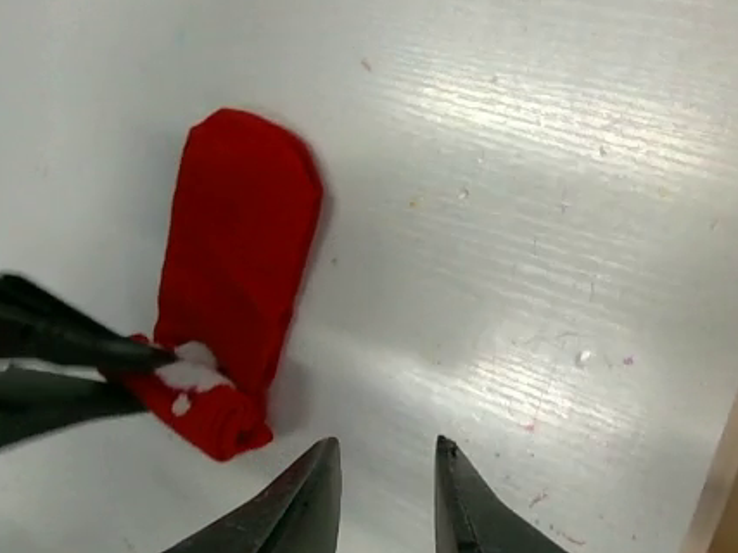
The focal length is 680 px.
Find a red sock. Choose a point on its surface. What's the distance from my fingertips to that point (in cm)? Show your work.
Where the fingertips would meet: at (385, 459), depth ~ 14.9 cm
Red sock: at (248, 197), depth ~ 28.2 cm
Ahead = object depth - fingertip depth = 28.2 - 14.9 = 13.3 cm
Right of the fingertips ~ -6.2 cm
Down from the fingertips ~ -9.2 cm
Total distance = sqrt(ahead**2 + right**2 + down**2) = sqrt(13.3**2 + (-6.2)**2 + (-9.2)**2) = 17.3 cm
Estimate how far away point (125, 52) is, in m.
0.316
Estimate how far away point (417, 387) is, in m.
0.263
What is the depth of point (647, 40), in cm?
19.8
